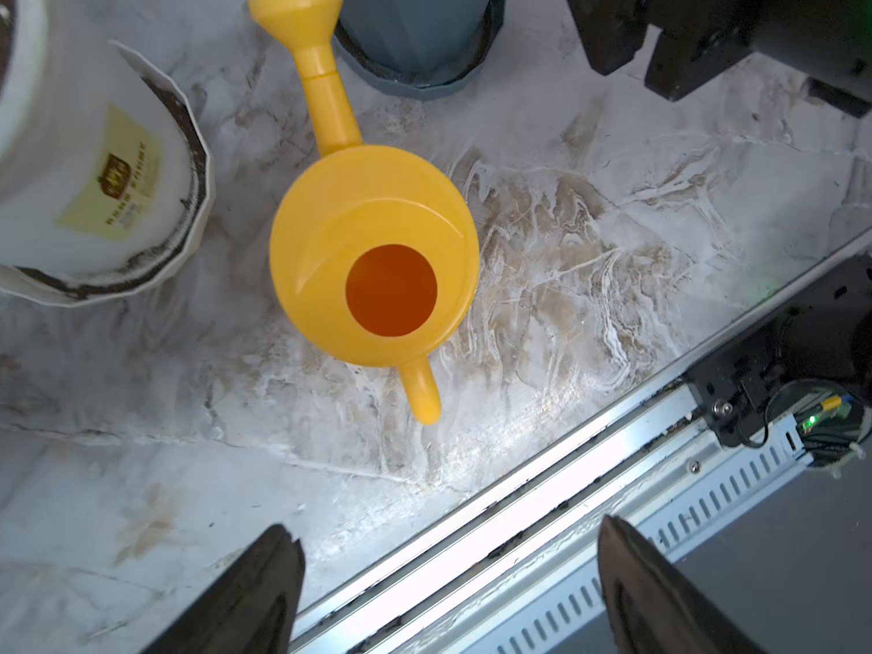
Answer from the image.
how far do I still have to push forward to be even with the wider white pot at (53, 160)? 0.109 m
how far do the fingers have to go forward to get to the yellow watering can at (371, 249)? 0.101 m
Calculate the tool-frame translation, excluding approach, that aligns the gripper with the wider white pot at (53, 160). 0.164 m left; 0.073 m up
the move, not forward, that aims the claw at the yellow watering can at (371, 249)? 0.034 m left; 0.039 m up
